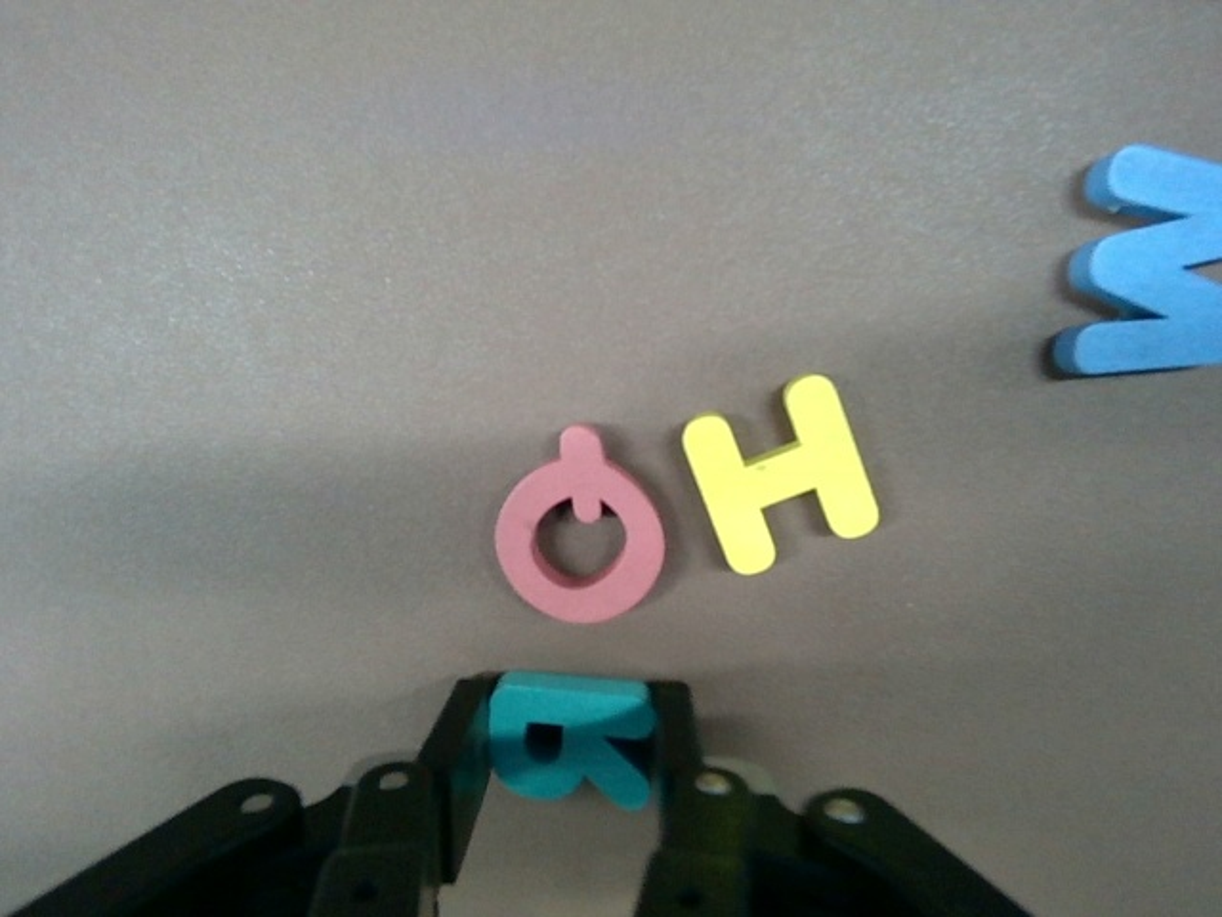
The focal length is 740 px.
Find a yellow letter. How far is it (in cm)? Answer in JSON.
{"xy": [821, 463], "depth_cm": 13.2}
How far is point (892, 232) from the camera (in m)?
0.133
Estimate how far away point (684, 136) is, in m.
0.133
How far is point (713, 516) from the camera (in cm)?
13.6
